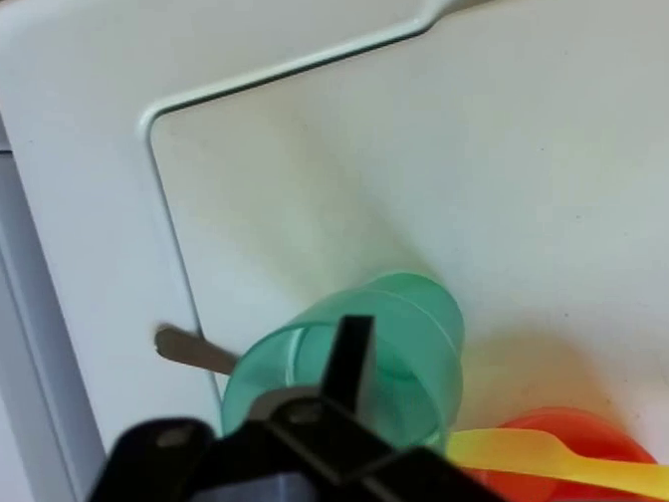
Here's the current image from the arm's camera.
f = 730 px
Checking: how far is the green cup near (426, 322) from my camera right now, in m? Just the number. 0.313
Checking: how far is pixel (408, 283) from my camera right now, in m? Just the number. 0.381
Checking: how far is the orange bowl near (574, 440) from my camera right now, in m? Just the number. 0.345
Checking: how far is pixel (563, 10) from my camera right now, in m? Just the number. 0.353
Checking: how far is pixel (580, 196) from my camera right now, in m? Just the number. 0.363
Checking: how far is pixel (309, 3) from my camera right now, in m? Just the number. 0.396
